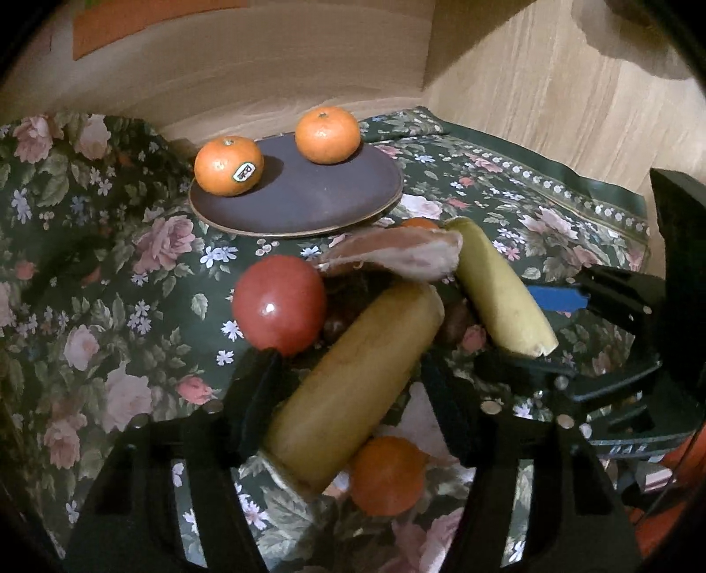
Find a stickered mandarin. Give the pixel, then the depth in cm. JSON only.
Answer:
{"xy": [228, 165], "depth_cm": 18.4}

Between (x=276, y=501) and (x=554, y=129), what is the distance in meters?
0.469

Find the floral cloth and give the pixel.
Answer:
(110, 308)

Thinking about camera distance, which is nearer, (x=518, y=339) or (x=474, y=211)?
(x=518, y=339)

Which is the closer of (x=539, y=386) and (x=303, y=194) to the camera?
(x=539, y=386)

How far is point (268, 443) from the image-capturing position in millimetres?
77

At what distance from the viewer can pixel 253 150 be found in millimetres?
196

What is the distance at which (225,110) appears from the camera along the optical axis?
0.830 ft

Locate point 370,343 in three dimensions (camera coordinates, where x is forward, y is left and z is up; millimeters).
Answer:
(103, -7, -23)

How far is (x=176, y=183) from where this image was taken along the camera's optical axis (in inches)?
9.43

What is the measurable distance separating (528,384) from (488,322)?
0.044m

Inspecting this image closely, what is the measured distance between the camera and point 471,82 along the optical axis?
31.3 cm

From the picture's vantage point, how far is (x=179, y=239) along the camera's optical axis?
182 mm

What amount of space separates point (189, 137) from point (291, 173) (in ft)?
0.492

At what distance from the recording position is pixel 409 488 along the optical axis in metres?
0.076

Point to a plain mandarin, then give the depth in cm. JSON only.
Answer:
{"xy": [327, 135], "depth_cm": 22.8}

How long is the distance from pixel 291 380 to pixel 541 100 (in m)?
0.438

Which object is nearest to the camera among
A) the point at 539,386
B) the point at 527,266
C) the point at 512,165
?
the point at 539,386

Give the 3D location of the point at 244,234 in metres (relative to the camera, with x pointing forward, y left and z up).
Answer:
(0.163, 0.070, 0.032)

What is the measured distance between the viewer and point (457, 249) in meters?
0.103
